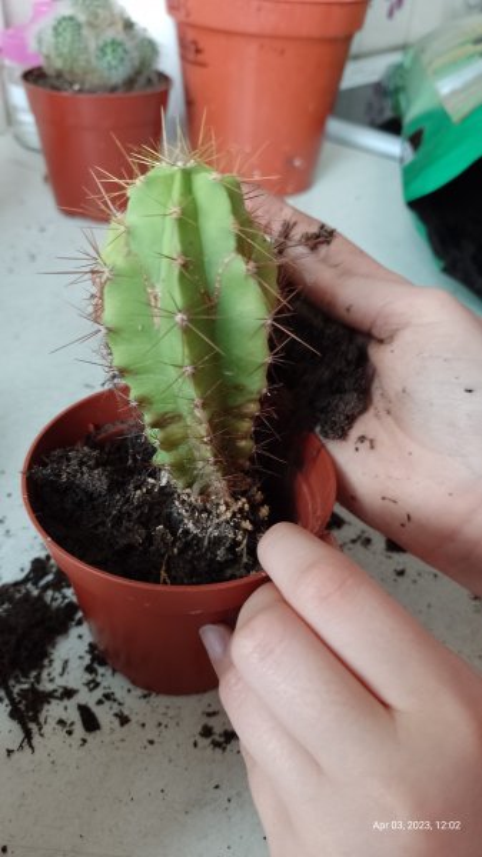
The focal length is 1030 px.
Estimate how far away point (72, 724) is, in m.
0.286
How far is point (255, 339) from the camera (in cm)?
24.6
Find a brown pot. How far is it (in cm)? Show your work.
Pixel: (150, 607)
Edges: (122, 399), (173, 693)
Apparent size = sqrt((173 - 122)**2 + (693 - 399)**2) = 298 px
Actual size ~ 8.1 cm
Distance from the camera = focal length * actual size / apparent size = 1030 * 8.1 / 298 = 28.0 cm
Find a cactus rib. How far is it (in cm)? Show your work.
Pixel: (190, 320)
Edges: (179, 163), (205, 494)
Apparent size = sqrt((205 - 179)**2 + (494 - 163)**2) = 332 px
Actual size ~ 7.9 cm
Distance from the camera = focal length * actual size / apparent size = 1030 * 7.9 / 332 = 24.5 cm
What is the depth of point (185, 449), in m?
0.272
